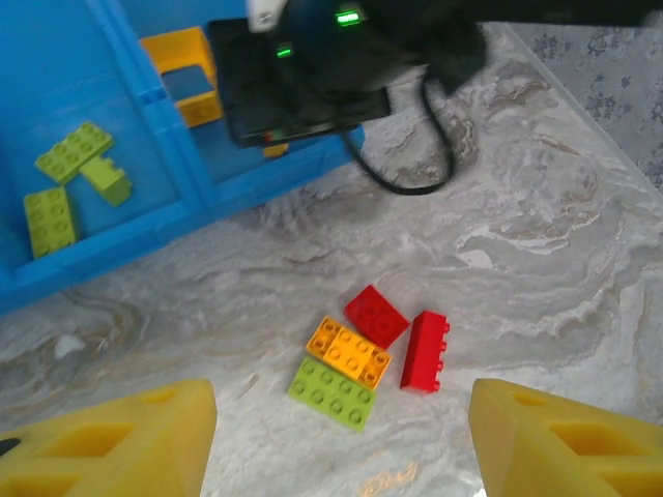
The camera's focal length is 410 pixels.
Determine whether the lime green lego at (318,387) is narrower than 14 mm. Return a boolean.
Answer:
false
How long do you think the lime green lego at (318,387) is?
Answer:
Best guess, 62 mm.
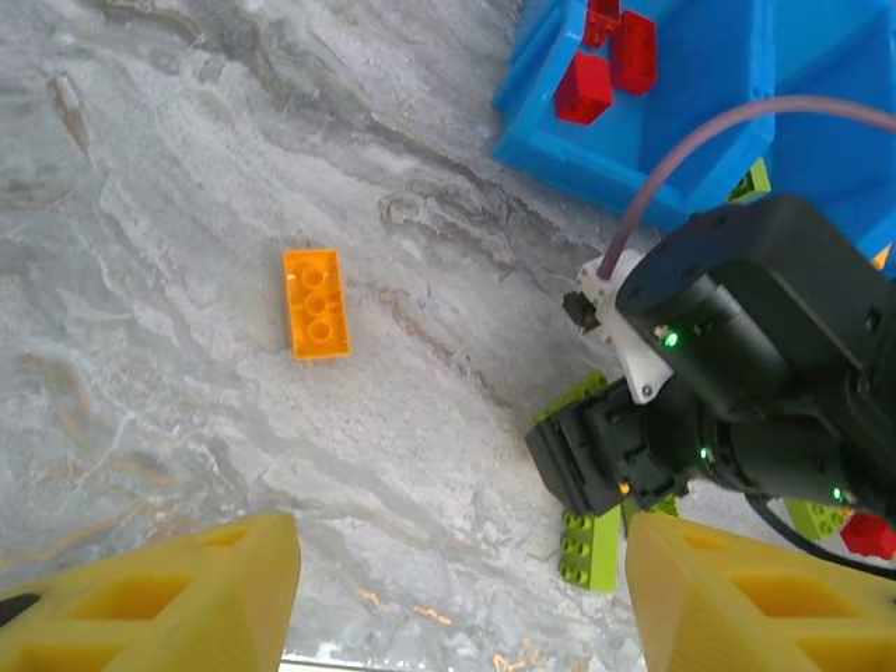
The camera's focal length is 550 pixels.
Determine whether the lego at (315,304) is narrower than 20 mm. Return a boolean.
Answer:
false
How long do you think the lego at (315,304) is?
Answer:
Best guess, 63 mm.
